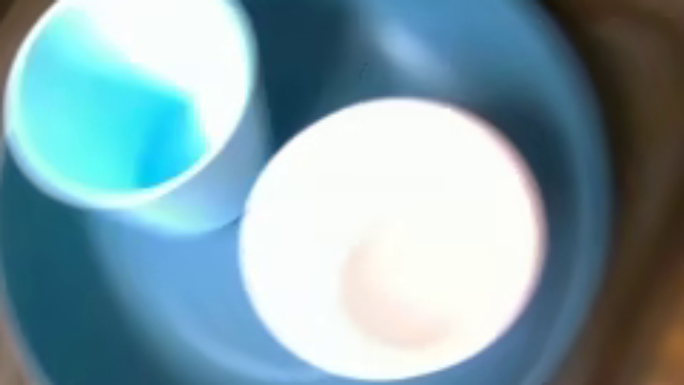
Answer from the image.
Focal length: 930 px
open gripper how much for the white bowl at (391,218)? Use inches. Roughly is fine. Approximately 3 inches
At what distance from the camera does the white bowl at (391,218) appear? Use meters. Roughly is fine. Approximately 0.27 meters
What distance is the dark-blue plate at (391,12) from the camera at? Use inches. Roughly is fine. Approximately 14 inches
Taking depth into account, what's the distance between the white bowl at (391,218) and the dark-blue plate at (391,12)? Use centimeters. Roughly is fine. Approximately 11 centimeters
